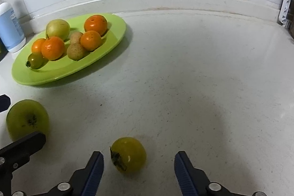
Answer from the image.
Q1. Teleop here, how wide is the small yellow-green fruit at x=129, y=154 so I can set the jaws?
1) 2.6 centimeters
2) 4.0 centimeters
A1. 1) 2.6 centimeters

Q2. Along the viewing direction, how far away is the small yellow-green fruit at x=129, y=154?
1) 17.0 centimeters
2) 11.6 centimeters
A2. 2) 11.6 centimeters

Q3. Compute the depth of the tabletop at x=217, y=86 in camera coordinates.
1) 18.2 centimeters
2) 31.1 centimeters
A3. 1) 18.2 centimeters

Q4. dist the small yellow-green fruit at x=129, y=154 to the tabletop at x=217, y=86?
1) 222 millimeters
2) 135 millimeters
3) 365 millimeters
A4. 2) 135 millimeters

